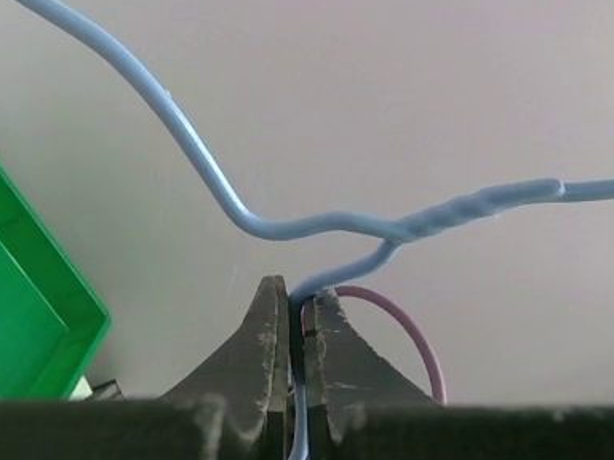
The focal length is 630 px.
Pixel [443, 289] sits 80.9 cm from the camera.
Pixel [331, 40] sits 77.0 cm from the camera.
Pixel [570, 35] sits 72.4 cm from the camera.
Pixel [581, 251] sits 77.1 cm from the camera.
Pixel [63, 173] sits 86.1 cm from the camera.
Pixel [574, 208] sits 76.3 cm from the camera.
